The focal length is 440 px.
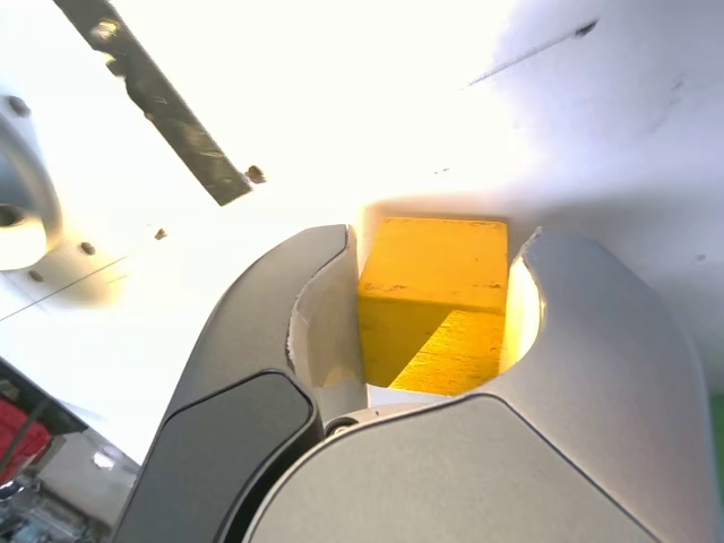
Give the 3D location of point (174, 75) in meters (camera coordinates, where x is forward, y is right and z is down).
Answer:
(0.147, -0.062, -0.066)

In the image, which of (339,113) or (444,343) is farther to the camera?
(339,113)

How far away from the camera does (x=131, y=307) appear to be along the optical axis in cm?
24.0

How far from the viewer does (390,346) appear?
12.3cm

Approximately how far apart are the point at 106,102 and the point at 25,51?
32 millimetres

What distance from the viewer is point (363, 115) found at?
13.8 centimetres

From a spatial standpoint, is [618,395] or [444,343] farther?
[444,343]

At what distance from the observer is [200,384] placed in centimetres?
7.4

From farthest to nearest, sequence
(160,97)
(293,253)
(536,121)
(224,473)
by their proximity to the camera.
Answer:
(160,97) > (536,121) > (293,253) > (224,473)

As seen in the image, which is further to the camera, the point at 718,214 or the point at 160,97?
the point at 160,97

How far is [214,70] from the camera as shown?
0.142 m

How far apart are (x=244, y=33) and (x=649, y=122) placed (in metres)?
0.118

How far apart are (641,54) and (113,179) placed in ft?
0.623

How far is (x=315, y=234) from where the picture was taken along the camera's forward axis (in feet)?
0.360

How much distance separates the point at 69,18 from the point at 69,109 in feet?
0.114

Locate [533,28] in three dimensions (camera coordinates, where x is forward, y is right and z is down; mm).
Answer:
(112, 45, -62)

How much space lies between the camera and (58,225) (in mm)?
209

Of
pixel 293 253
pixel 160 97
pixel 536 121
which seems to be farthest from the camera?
pixel 160 97

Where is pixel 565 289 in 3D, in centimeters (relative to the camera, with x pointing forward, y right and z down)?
(8.1, 3.8, 0.3)

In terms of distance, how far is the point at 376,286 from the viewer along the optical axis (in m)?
0.119

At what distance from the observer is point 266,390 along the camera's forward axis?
71 mm

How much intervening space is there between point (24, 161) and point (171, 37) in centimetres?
9.7

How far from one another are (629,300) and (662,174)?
0.229ft
